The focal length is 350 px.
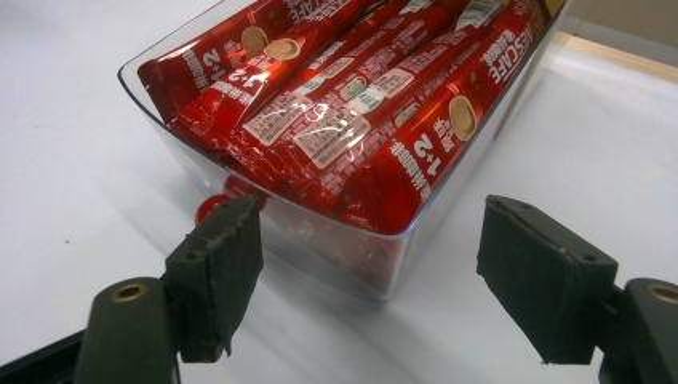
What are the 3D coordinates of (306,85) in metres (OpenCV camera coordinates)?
(-0.013, -0.042, 0.136)

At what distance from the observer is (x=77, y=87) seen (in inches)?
8.65

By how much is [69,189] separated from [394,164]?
16.0 centimetres

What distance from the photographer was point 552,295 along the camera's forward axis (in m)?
0.069

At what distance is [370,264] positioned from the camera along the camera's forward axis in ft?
0.348

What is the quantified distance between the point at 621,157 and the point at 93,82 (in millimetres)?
331

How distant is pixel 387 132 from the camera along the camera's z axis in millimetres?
110

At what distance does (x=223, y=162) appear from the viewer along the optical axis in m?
0.118

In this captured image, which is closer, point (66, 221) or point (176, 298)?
point (176, 298)

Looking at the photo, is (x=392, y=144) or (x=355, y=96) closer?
(x=392, y=144)

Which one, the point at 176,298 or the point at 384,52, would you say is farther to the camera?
the point at 384,52

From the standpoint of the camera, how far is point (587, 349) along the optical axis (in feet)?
0.221

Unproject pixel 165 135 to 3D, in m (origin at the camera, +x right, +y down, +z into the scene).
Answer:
(-0.064, -0.021, 0.129)

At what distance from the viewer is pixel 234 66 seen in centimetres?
15.1

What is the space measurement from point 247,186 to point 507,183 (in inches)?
5.52

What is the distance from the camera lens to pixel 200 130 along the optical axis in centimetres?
12.9

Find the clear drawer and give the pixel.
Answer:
(384, 247)

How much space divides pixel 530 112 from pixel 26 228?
283 mm

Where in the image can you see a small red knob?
[205, 208]
